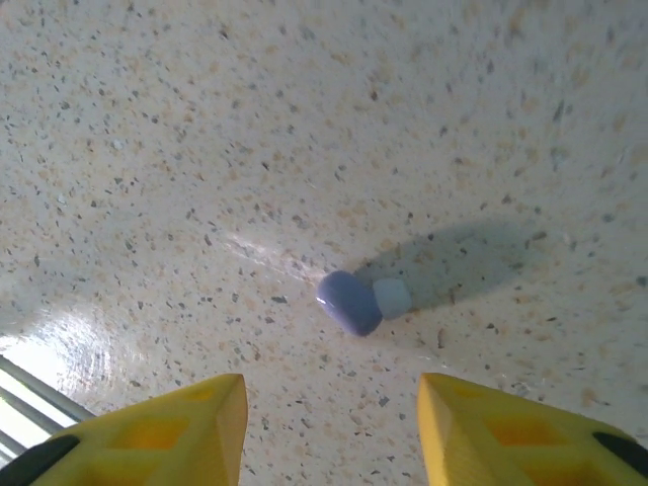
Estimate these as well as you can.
For a student exercise: find the displacement, in the gripper frame, from the fingertips to the loose lilac earbud near (351, 302). (in centimeters) Tell me briefly.
0.6cm to the right, 0.8cm up and 2.6cm forward, gripper frame.
